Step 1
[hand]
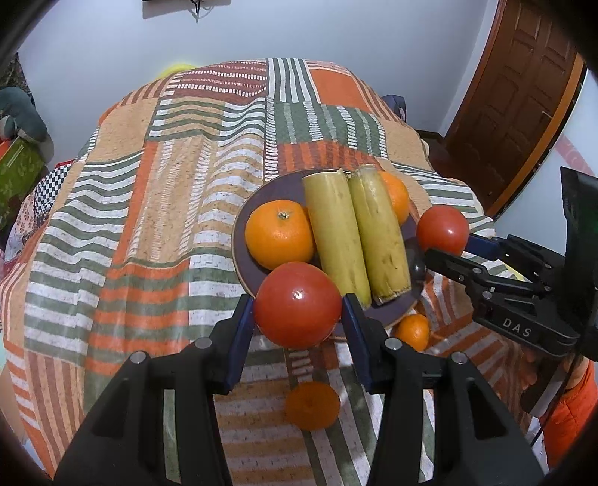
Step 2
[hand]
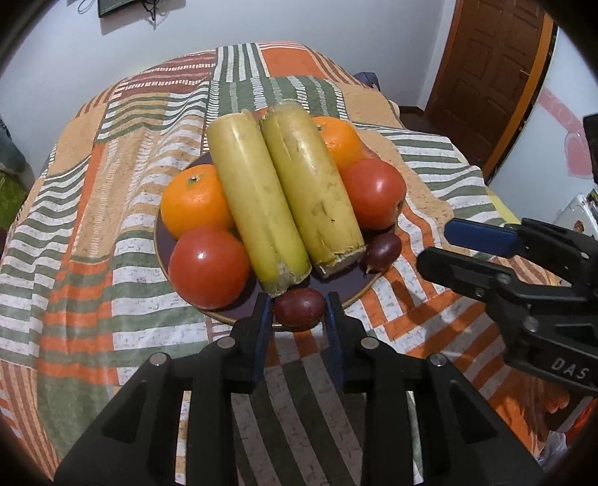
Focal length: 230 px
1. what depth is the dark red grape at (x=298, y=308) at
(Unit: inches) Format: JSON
{"result_in": 4.6}
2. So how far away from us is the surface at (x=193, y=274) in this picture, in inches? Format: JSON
{"result_in": 4.4}
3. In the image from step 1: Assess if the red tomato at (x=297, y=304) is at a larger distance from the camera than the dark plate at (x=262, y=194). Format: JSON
{"result": false}
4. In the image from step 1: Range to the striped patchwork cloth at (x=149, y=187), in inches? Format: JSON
{"result_in": 9.6}
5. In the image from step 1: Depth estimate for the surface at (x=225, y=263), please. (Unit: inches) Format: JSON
{"result_in": 8.0}
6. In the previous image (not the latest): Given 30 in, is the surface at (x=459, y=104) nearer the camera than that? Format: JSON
{"result": false}
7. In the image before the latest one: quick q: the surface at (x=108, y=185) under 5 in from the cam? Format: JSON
{"result": false}
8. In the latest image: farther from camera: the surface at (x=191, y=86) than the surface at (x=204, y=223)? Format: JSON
{"result": true}
